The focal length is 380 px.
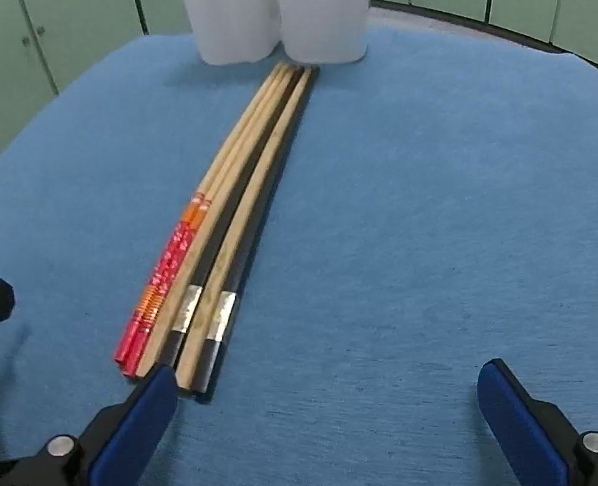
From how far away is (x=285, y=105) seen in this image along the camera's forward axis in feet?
0.749

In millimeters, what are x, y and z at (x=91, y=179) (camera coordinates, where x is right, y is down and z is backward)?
(-128, -39, -209)

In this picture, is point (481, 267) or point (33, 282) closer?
point (481, 267)

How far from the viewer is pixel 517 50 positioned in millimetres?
288

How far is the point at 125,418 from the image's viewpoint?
0.080 metres

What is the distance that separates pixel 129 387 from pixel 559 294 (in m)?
0.170

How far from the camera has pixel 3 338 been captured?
0.464 ft

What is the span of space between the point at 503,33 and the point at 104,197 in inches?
81.94

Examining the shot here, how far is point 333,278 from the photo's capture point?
145 millimetres

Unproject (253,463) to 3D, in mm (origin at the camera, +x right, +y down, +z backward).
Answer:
(-15, 68, -104)

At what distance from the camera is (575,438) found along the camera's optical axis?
61 millimetres

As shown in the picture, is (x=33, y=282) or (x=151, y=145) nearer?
(x=33, y=282)

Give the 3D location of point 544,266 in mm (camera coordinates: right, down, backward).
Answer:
(102, 9, -137)

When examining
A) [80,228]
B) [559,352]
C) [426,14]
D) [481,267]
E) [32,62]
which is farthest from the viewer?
[426,14]

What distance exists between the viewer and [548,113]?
8.35 inches

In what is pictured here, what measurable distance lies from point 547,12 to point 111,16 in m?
1.906

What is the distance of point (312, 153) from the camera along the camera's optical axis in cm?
19.6

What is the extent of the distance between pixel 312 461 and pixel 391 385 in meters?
0.035

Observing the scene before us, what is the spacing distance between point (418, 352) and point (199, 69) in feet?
0.907

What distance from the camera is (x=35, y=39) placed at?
916 mm

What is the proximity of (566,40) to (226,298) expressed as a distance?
2049 mm

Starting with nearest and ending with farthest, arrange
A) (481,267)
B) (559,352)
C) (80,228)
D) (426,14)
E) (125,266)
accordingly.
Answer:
(559,352) → (481,267) → (125,266) → (80,228) → (426,14)

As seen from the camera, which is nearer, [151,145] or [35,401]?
[35,401]
